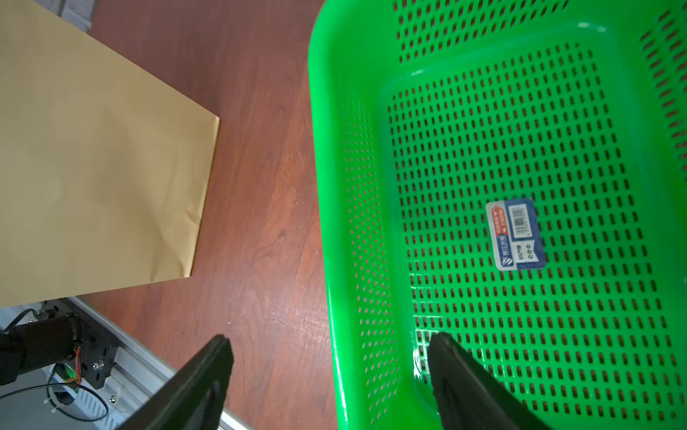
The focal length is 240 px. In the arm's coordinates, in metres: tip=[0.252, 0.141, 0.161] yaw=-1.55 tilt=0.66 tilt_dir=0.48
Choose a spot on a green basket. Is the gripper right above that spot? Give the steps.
Green basket: pixel (323, 149)
Where the gripper would land: (376, 297)
Gap right in the picture: about -0.028 m
Gap up in the picture: about 0.099 m
Picture right, in the arm's axes = (cos(yaw), sin(yaw)) = (cos(-1.55), sin(-1.55)) = (0.021, -1.000)
Picture up, in the arm's axes = (-sin(yaw), cos(yaw)) = (1.000, 0.021)
Move = gap right * picture right + gap up * picture up = -0.028 * (0.021, -1.000) + 0.099 * (1.000, 0.021) = (0.098, 0.030) m
Goal = tip + move = (0.252, 0.141) + (0.098, 0.030) = (0.350, 0.171) m
Length of the move = sqrt(0.098^2 + 0.030^2) = 0.102 m
Lined up (within 0.02 m)? 0.102 >= 0.02, so no
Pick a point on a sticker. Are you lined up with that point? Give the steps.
Sticker: pixel (516, 234)
Where the gripper would land: (376, 297)
Gap right in the picture: about 0.109 m
Gap up in the picture: about 0.047 m
Picture right, in the arm's axes = (cos(yaw), sin(yaw)) = (cos(-1.55), sin(-1.55)) = (0.021, -1.000)
Picture up, in the arm's axes = (-sin(yaw), cos(yaw)) = (1.000, 0.021)
Move = gap right * picture right + gap up * picture up = 0.109 * (0.021, -1.000) + 0.047 * (1.000, 0.021) = (0.049, -0.108) m
Goal = tip + move = (0.252, 0.141) + (0.049, -0.108) = (0.301, 0.033) m
Length of the move = sqrt(0.049^2 + (-0.108)^2) = 0.119 m
Lined up (within 0.02 m)? 0.119 >= 0.02, so no
